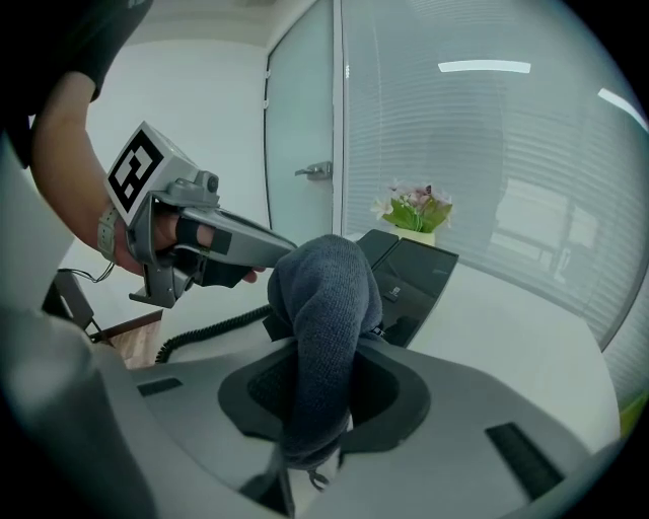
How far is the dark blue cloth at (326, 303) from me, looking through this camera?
7.9 centimetres.

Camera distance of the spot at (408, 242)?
17.8 centimetres.

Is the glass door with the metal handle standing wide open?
No, the door looks closed.

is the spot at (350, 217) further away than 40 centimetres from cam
Yep.

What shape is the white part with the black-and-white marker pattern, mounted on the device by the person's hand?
It is shaped like a cube.

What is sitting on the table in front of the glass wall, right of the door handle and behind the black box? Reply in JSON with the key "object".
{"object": "a small pot of flowers with green leaves"}

